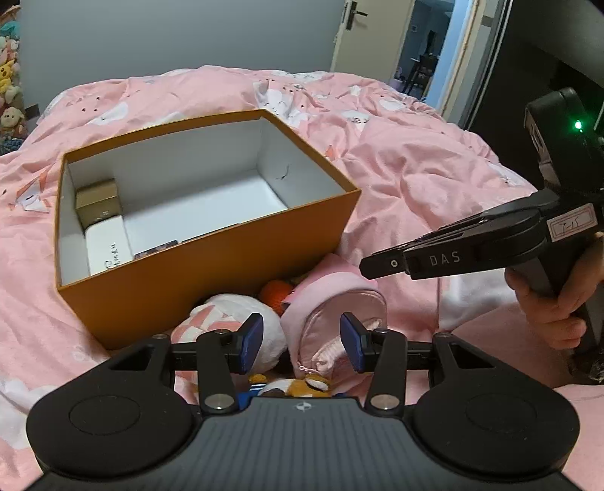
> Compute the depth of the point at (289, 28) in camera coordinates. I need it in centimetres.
160.6 centimetres, roughly.
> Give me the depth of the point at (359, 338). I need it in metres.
About 0.106 metres from the camera.
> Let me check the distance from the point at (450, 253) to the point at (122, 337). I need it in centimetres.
I get 27.3 centimetres.
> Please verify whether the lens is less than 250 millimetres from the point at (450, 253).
Yes.
